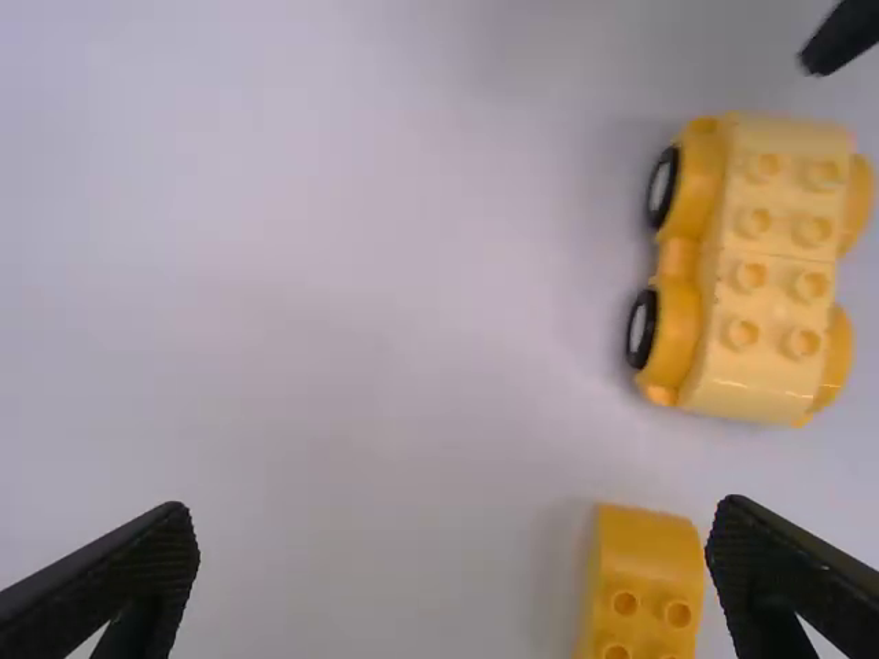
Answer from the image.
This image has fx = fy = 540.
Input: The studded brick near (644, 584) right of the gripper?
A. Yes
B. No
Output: A
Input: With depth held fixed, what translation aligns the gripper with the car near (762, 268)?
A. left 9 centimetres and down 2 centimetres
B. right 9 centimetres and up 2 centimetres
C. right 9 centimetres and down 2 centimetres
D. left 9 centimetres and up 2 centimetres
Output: B
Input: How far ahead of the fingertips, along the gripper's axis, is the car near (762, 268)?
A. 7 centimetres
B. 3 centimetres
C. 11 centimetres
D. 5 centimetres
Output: A
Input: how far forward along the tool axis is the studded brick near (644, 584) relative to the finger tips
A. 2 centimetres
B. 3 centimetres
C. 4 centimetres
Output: C
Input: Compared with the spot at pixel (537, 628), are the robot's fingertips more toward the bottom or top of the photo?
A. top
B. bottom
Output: A
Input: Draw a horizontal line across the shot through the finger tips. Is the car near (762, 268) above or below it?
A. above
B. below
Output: A
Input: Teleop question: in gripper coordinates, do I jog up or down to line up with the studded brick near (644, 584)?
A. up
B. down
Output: B
